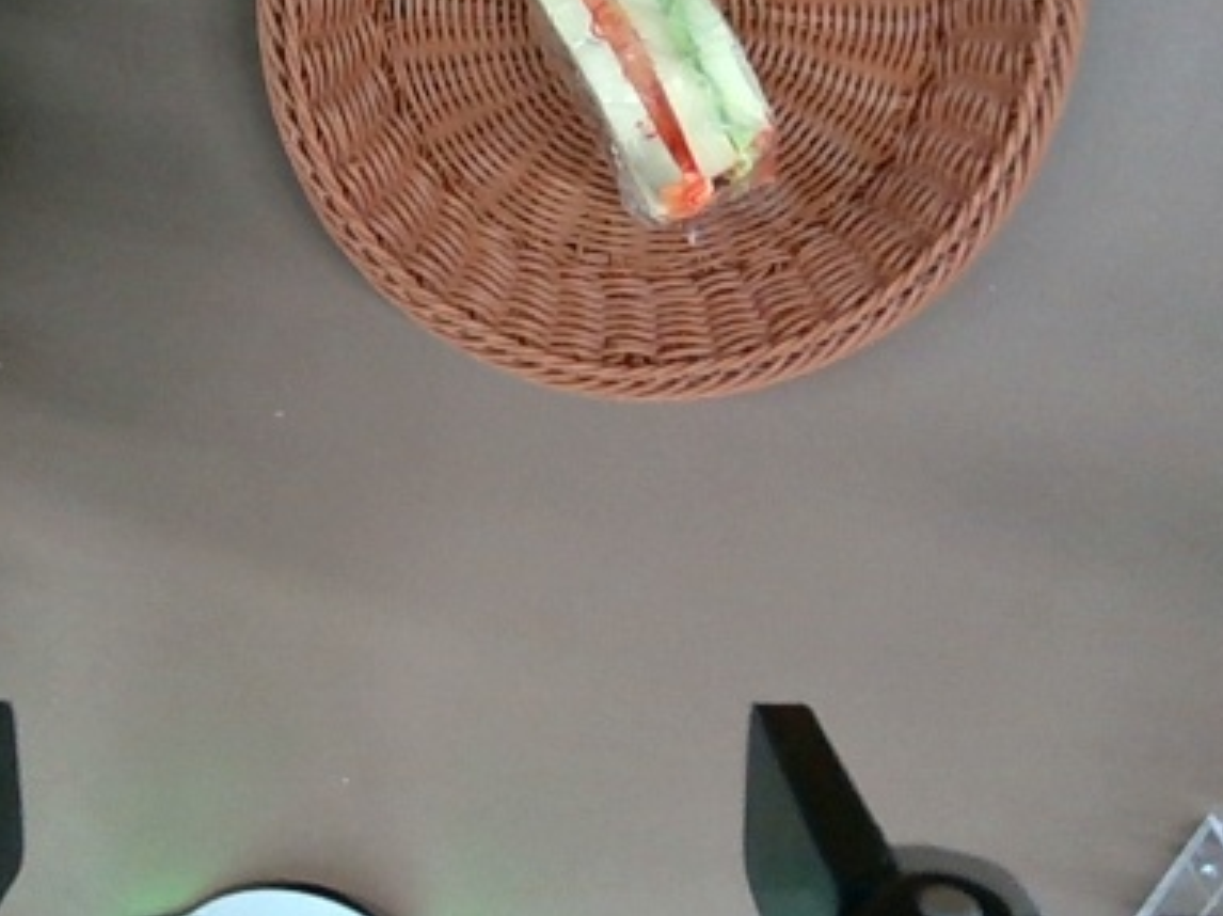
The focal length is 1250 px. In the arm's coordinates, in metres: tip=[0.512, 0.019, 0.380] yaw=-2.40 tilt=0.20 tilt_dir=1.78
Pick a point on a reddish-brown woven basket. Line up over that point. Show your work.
Reddish-brown woven basket: pixel (417, 229)
Spot straight below the gripper: (543, 150)
Error right in the picture: about -0.050 m
Error up in the picture: about -0.028 m
Picture right, in the arm's axes = (cos(yaw), sin(yaw)) = (cos(-2.40), sin(-2.40)) = (-0.737, -0.675)
Picture up, in the arm's axes = (-sin(yaw), cos(yaw)) = (0.675, -0.737)
Move = error right * picture right + error up * picture up = -0.050 * (-0.737, -0.675) + (-0.028) * (0.675, -0.737) = (0.018, 0.054) m
Target = tip + move = (0.512, 0.019) + (0.018, 0.054) = (0.530, 0.073) m
Distance to move = sqrt(0.018^2 + 0.054^2) = 0.057 m
Already lined up (within 0.02 m)? 0.057 >= 0.02, so no
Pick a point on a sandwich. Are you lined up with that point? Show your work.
Sandwich: pixel (629, 27)
Spot straight below the gripper: (543, 150)
Error right in the picture: about 0.031 m
Error up in the picture: about 0.058 m
Picture right, in the arm's axes = (cos(yaw), sin(yaw)) = (cos(-2.40), sin(-2.40)) = (-0.737, -0.675)
Picture up, in the arm's axes = (-sin(yaw), cos(yaw)) = (0.675, -0.737)
Move = error right * picture right + error up * picture up = 0.031 * (-0.737, -0.675) + 0.058 * (0.675, -0.737) = (0.016, -0.064) m
Target = tip + move = (0.512, 0.019) + (0.016, -0.064) = (0.528, -0.045) m
Distance to move = sqrt(0.016^2 + (-0.064)^2) = 0.066 m
Lined up (within 0.02 m)? 0.066 >= 0.02, so no
